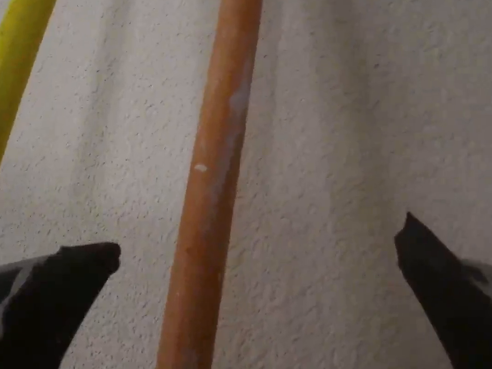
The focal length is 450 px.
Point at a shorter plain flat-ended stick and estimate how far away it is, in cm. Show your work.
Location: (202, 246)
Edge pixels: (185, 192), (234, 199)
Size in pixels = sqrt((234 - 185)^2 + (199 - 192)^2) = 49 px
Actual size: about 2.3 cm
Distance from the camera = focal length * actual size / size in pixels = 450 * 2.3 / 49 = 21.1 cm
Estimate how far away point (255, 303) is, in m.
0.27
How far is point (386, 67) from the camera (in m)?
0.27
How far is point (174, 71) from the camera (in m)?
0.31
